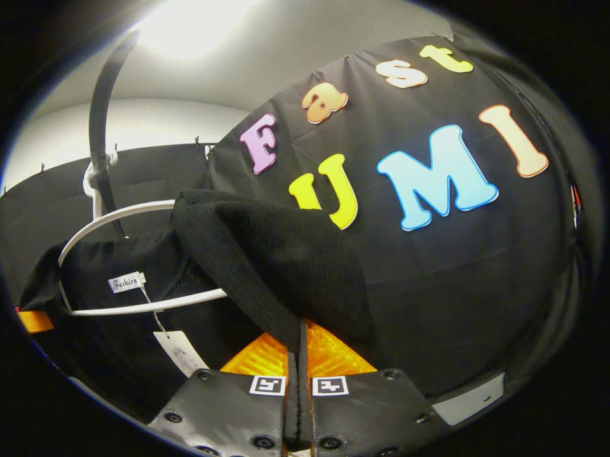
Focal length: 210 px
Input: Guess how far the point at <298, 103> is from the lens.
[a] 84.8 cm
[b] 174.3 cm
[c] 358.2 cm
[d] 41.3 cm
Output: a
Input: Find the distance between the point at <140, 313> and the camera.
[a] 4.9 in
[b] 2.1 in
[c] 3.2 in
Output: a
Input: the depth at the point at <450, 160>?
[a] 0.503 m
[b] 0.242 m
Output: a
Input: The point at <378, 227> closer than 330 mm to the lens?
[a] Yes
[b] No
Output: b
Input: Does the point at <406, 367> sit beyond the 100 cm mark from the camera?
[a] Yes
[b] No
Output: b
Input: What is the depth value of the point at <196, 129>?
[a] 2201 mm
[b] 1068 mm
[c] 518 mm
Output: a
